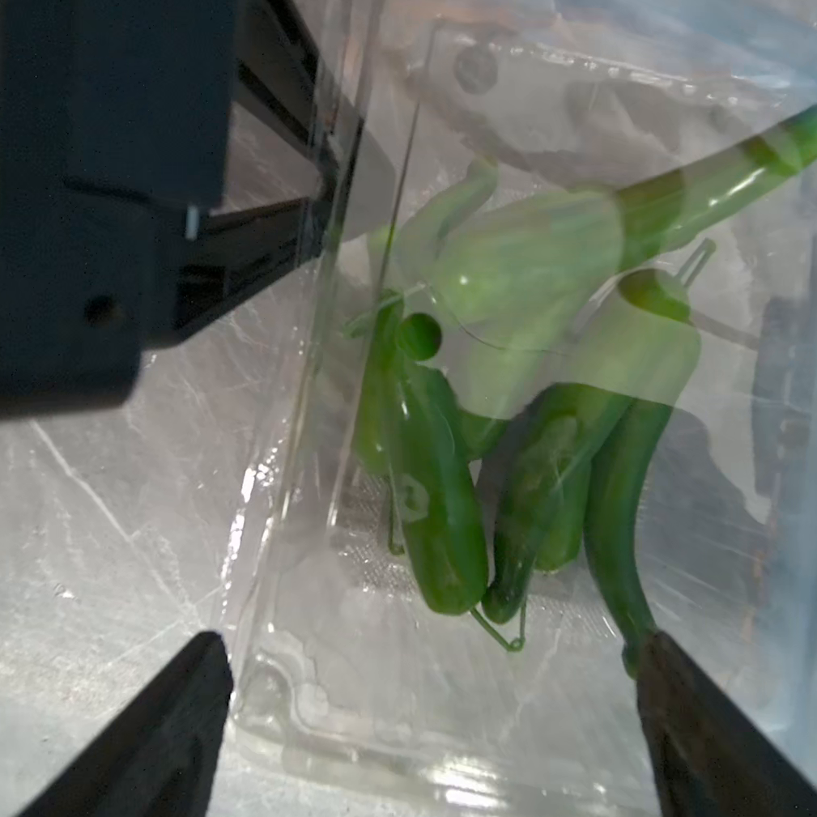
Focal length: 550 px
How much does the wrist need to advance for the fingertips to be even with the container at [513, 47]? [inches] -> Still 6.8 in.
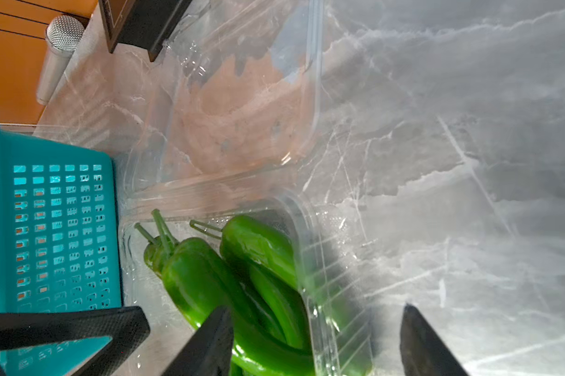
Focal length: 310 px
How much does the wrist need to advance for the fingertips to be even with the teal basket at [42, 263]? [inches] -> Still 6.1 in.
